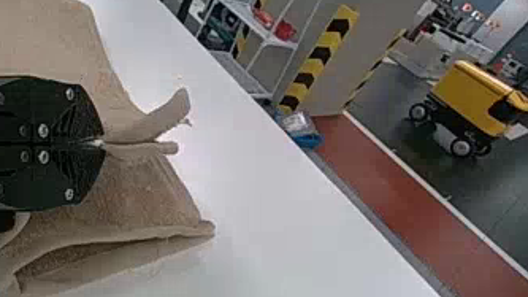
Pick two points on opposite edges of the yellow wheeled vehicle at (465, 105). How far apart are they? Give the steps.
Actual size: about 75.1 cm
Endpoints: (439, 81), (499, 137)
Size in pixels = sqrt((499 - 439)^2 + (137 - 81)^2) = 82 px
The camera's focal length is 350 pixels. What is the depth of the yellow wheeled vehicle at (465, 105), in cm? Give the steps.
Depth = focal length * actual size / size in pixels = 350 * 75.1 / 82 = 320.5 cm
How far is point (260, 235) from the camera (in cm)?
32.4
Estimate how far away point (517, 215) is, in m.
2.93
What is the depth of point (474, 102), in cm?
322.5
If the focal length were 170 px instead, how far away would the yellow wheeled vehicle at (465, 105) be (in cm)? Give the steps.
Depth = focal length * actual size / size in pixels = 170 * 75.1 / 82 = 155.7 cm
